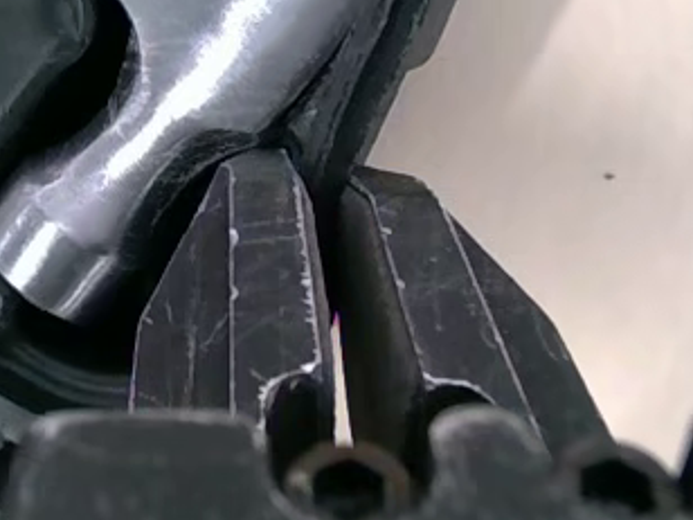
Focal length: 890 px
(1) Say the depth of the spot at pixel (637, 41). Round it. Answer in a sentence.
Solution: The spot at pixel (637, 41) sits about 12cm away.
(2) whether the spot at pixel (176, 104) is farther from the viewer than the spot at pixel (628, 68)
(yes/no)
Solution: no
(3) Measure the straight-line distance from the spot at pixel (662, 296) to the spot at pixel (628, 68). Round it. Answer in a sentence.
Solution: It's about 3cm.
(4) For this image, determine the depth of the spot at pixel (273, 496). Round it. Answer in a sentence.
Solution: The spot at pixel (273, 496) sits about 5cm away.
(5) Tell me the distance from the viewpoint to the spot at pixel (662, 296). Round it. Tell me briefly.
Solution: 13cm, roughly.
